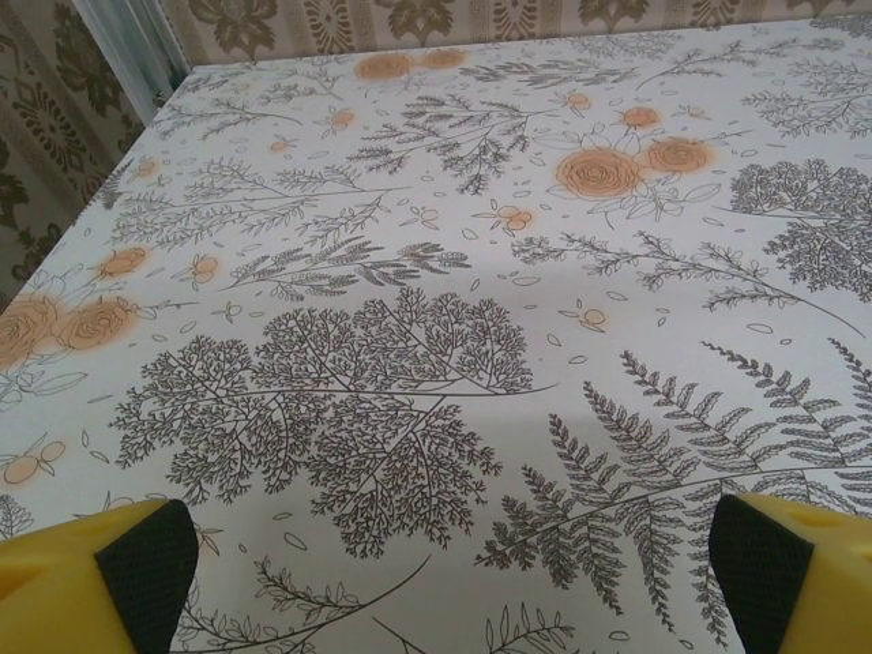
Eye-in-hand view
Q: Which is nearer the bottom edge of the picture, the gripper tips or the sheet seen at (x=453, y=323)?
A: the gripper tips
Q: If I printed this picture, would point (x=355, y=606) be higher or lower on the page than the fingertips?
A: lower
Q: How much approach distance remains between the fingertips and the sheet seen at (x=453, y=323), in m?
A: 0.122
